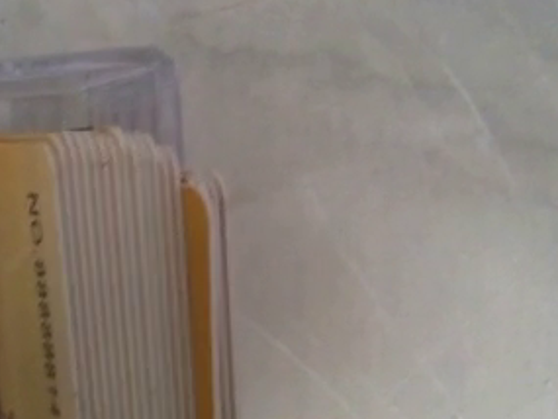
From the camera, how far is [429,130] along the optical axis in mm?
155

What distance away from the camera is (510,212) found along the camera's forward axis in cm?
15.9

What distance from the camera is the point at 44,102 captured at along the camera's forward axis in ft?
0.48

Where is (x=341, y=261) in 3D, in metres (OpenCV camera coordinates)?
(0.012, 0.011, 0.156)

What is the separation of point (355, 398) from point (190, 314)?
0.08 metres

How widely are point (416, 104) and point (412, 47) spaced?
0.01 m

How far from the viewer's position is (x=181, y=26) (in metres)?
0.15

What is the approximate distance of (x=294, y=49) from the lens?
0.493ft

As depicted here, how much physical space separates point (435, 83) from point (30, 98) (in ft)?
0.25

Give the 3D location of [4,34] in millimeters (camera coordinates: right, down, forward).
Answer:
(-52, -34, 144)

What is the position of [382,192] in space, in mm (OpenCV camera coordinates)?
(20, -3, 155)

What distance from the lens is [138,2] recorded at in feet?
0.48

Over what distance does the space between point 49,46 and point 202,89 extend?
0.099 feet

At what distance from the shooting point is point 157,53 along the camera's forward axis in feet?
0.48

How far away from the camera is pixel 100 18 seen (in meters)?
0.15

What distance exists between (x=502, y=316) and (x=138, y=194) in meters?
0.10

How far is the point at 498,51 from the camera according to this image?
0.507ft

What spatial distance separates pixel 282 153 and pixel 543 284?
0.191 ft
